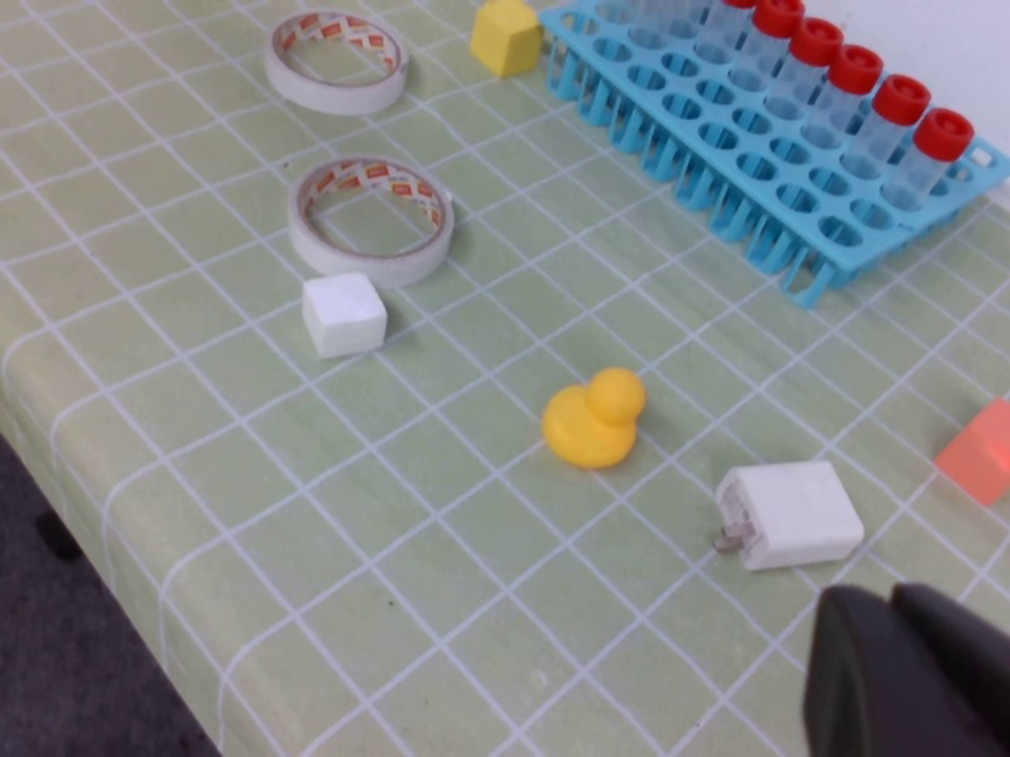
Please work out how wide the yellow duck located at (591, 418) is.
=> 5.2 cm
